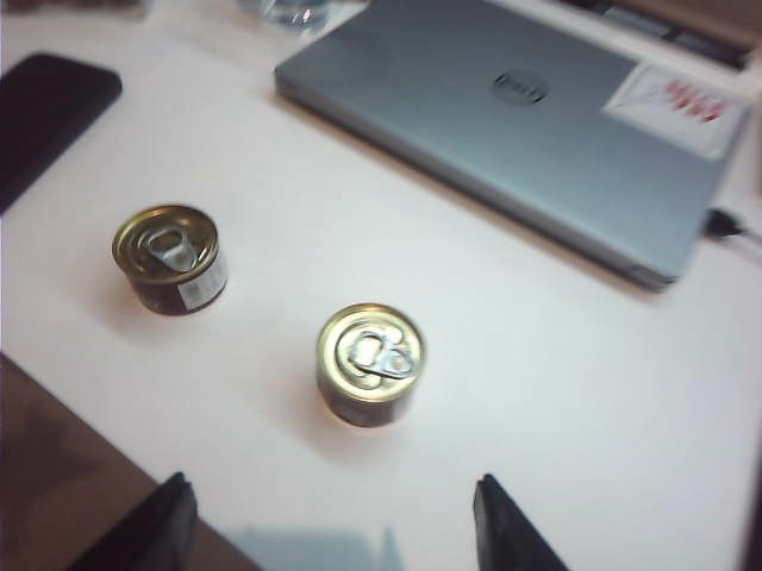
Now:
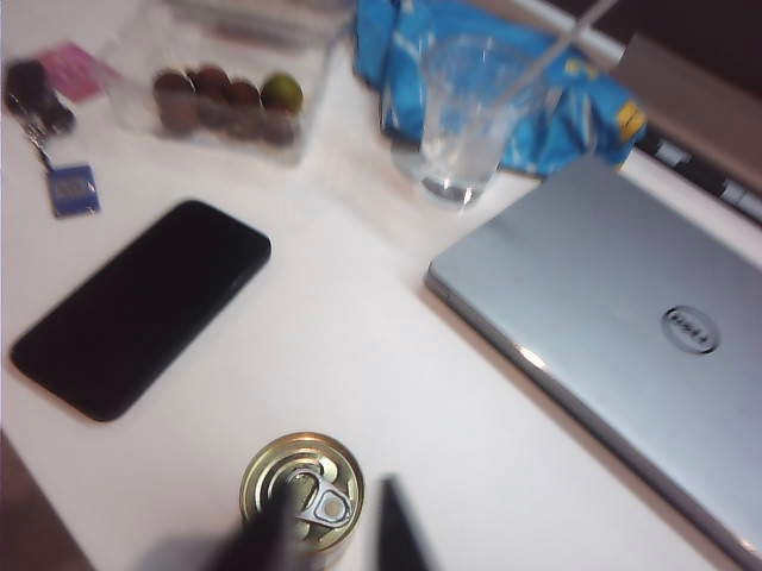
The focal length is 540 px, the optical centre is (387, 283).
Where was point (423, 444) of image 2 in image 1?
[283, 209]
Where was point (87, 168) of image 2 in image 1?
out of view
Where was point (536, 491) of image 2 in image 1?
[387, 227]
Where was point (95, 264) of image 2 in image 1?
out of view
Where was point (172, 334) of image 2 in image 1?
[31, 156]
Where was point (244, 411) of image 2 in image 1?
[111, 207]
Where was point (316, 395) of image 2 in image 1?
[178, 187]
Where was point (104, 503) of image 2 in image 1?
out of view
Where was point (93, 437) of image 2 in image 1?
out of view
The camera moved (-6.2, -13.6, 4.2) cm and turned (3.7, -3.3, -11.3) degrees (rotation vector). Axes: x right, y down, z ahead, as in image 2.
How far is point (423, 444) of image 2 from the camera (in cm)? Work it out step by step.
Same point in image 1: (283, 209)
Lens distortion: small
Corrected for the turn = (283, 209) rotated by (-3.7, 3.3, 11.3) degrees = (328, 229)
Shift in y = 229 - 444 = -215 px
Pixels from centre = 229 - 283 = -54 px
Depth = (focal length × move down - pixels from centre × move ahead) / shift = (540 × (-13.6) - (-54) × 4.2) / (-215) = (-7344 - (-226.8)) / (-215) = -7117.2 / (-215) = 33.1 cm
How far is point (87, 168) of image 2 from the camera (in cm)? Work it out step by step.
Same point in image 1: out of view, so can't triangulate
Depth by eye ≈ 42.0 cm
